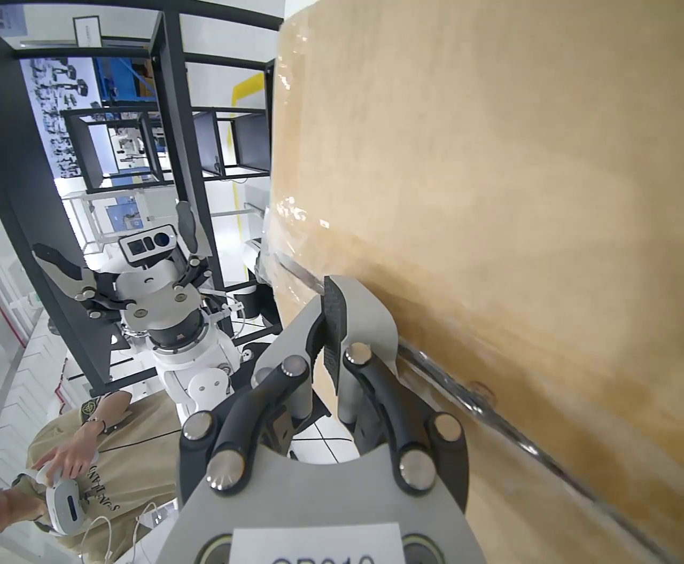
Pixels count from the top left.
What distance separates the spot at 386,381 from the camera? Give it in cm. 7
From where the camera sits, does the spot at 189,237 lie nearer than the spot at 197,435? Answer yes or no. No.
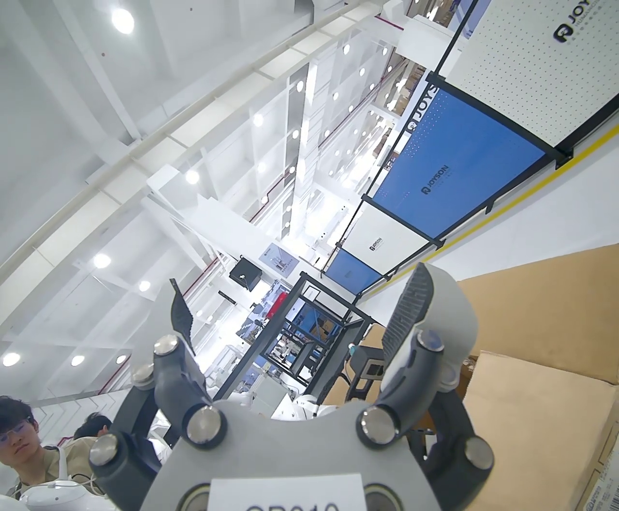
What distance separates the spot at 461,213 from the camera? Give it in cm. 241
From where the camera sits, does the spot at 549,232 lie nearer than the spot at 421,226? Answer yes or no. Yes.
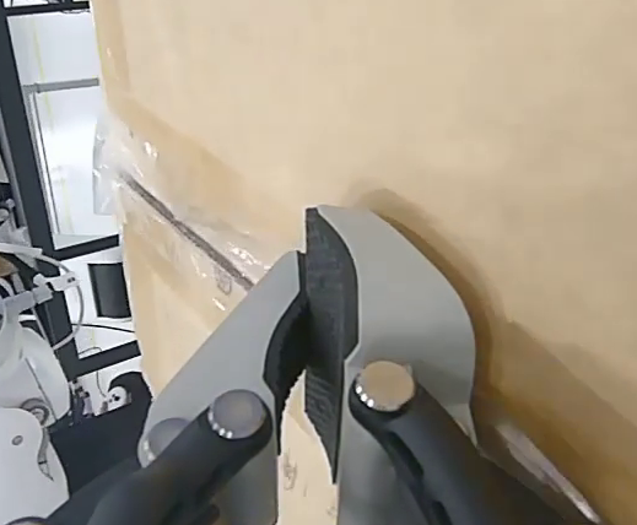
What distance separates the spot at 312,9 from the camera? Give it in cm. 13
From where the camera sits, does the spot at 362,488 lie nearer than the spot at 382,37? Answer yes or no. Yes.
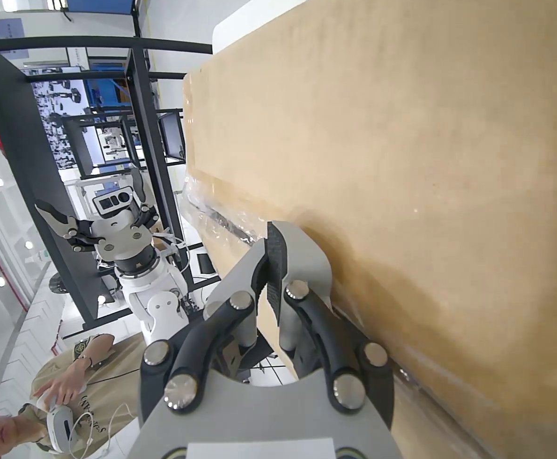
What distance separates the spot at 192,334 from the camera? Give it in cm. 7
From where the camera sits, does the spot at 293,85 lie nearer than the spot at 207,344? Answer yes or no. No.
